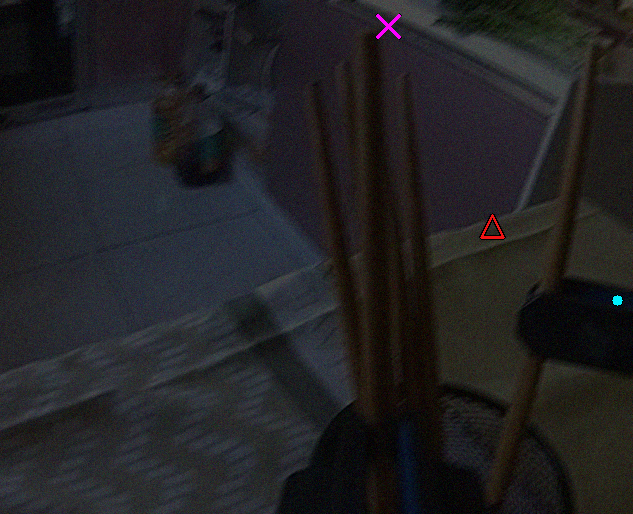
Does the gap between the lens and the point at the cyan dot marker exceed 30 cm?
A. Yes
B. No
B

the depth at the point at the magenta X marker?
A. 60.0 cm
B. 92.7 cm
B

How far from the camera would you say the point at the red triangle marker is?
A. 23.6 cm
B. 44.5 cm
B

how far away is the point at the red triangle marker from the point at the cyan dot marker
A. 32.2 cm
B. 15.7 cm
A

